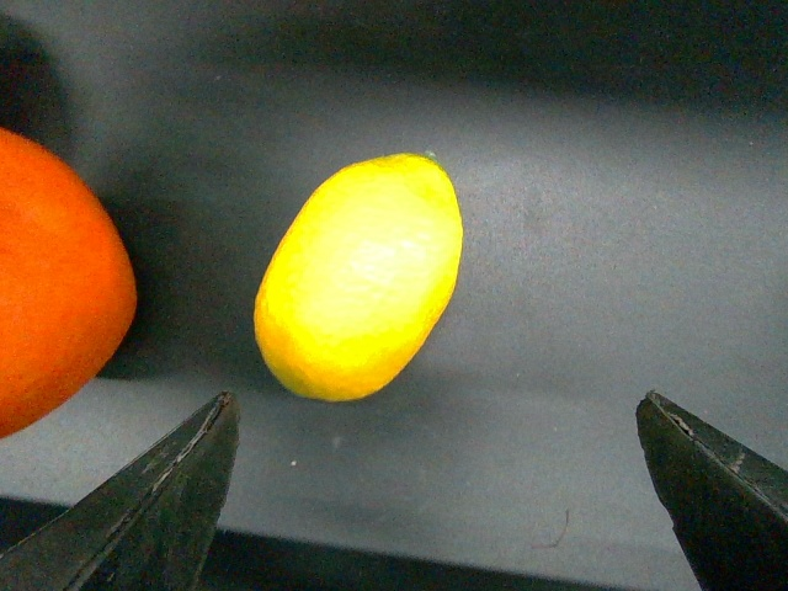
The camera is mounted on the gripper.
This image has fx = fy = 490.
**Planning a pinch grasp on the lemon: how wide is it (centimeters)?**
5.1

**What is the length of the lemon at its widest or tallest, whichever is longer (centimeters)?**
8.2

